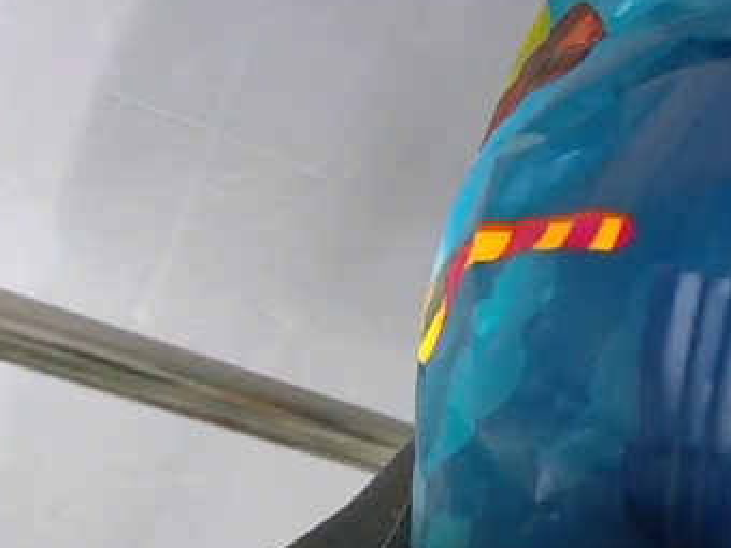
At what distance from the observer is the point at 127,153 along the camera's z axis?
1.430ft

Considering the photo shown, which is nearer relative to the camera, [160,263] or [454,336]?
[454,336]

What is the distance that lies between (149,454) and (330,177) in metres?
0.175

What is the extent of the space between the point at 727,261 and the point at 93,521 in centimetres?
49.8

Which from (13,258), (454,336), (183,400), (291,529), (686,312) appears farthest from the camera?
(291,529)

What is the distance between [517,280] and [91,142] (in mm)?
384

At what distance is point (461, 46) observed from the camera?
0.425 m

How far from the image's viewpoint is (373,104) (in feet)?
1.421

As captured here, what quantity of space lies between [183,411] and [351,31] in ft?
0.589

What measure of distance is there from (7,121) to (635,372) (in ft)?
1.330

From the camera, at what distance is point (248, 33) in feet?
1.373

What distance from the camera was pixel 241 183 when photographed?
444mm

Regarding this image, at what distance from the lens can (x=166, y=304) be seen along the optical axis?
0.466m

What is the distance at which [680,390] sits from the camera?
6.2cm

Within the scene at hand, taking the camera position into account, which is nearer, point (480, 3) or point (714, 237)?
point (714, 237)

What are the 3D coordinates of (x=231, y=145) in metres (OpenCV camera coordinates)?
(-0.058, -0.057, 0.438)

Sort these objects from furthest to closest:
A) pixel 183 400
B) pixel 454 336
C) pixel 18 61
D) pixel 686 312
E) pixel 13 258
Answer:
pixel 13 258 → pixel 18 61 → pixel 183 400 → pixel 454 336 → pixel 686 312

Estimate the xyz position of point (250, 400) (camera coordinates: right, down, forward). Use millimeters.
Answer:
(-42, 48, 361)

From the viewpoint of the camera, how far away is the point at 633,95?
0.078 meters

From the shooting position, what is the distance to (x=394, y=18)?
0.418 meters

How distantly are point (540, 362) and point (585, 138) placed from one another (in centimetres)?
2.0

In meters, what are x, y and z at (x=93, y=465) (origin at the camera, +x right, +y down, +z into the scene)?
(-0.136, 0.098, 0.498)

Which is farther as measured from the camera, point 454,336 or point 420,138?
point 420,138
